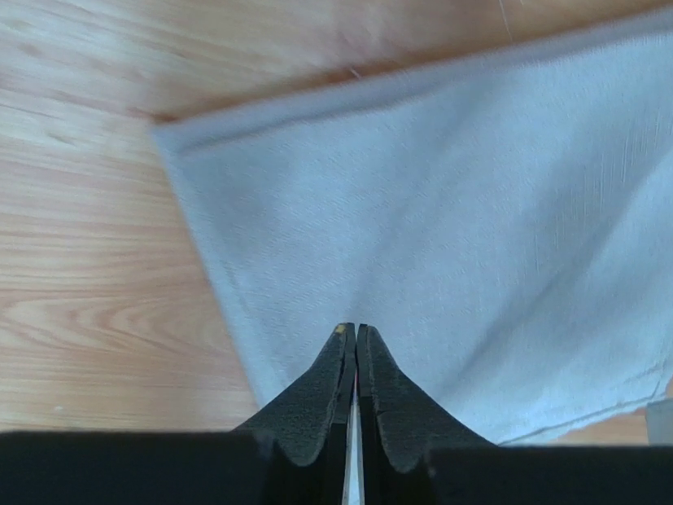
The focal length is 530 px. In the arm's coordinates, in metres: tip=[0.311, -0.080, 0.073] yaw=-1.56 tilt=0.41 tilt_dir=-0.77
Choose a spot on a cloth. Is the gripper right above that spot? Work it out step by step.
Cloth: pixel (476, 203)
Where the gripper would land: (307, 229)
Offset right in the picture ≈ 0.071 m
Offset up in the picture ≈ 0.002 m
Picture right, in the arm's axes = (cos(yaw), sin(yaw)) = (cos(-1.56), sin(-1.56)) = (0.011, -1.000)
Picture up, in the arm's axes = (-sin(yaw), cos(yaw)) = (1.000, 0.011)
Move = offset right · picture right + offset up · picture up = 0.071 · (0.011, -1.000) + 0.002 · (1.000, 0.011) = (0.003, -0.071) m
New position = tip + move = (0.311, -0.080) + (0.003, -0.071) = (0.314, -0.151) m
Length of the move = √(0.003² + (-0.071)²) = 0.071 m
Lined up (within 0.02 m)? 0.071 ≥ 0.02, so no
